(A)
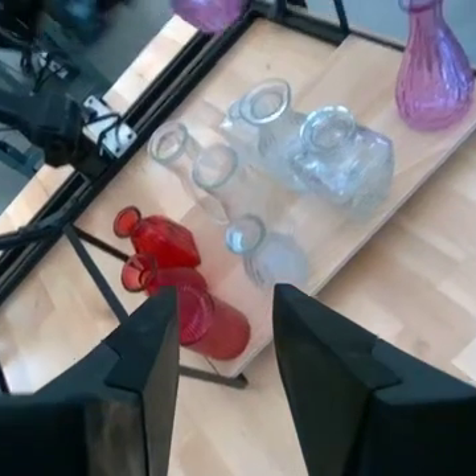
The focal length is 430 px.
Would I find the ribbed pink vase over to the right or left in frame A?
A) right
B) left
A
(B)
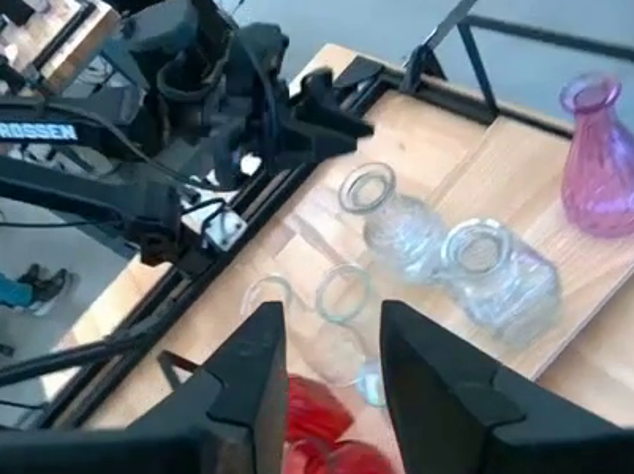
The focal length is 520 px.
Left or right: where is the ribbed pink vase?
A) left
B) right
B
